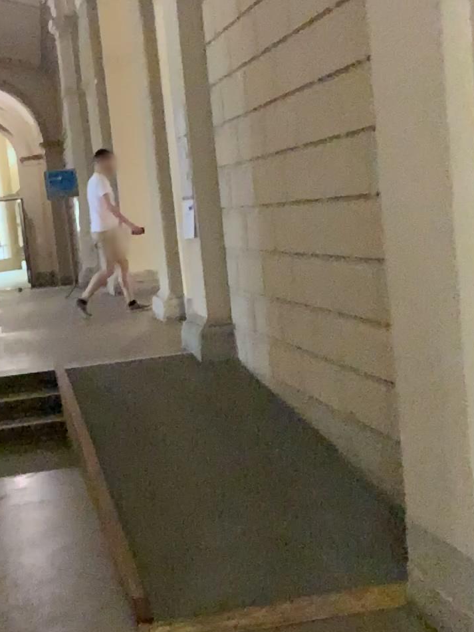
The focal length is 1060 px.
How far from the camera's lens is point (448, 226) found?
3.18 metres

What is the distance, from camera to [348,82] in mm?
4818

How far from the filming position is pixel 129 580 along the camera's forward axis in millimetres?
4131

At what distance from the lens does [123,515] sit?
15.4 ft

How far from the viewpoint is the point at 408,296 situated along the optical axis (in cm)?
354

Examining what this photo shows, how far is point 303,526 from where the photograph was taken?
14.9ft
